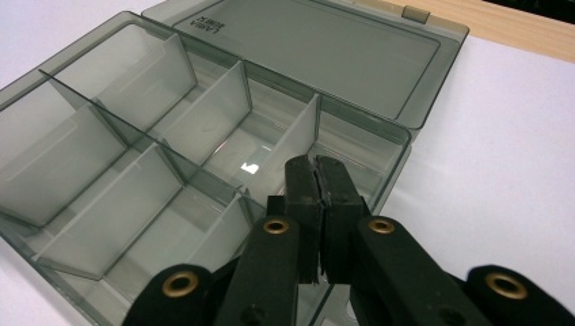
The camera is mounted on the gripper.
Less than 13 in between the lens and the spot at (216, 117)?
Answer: Yes.
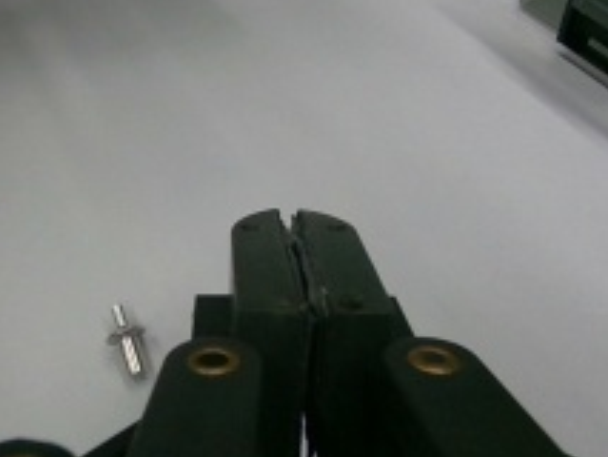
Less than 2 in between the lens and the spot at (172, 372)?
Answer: No.
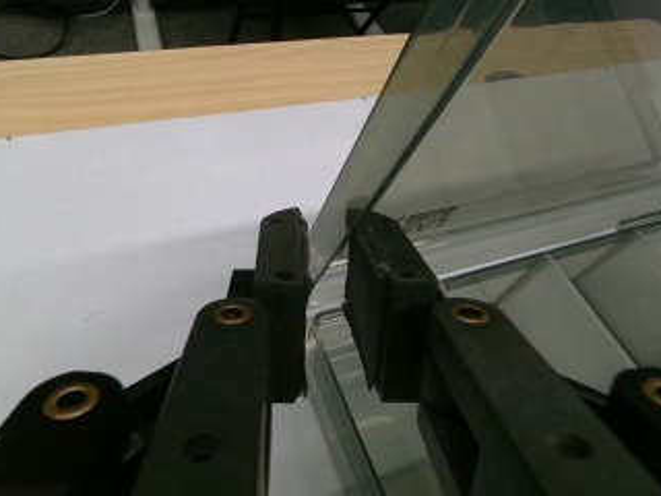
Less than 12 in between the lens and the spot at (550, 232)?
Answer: Yes.
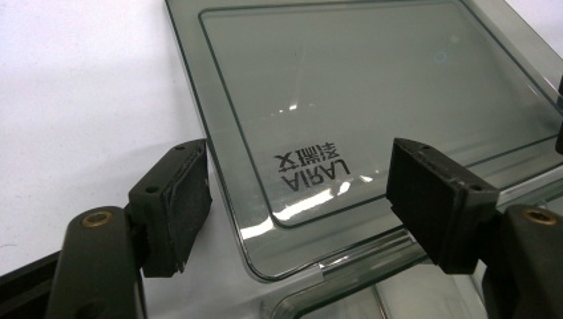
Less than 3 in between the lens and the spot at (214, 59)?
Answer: No.
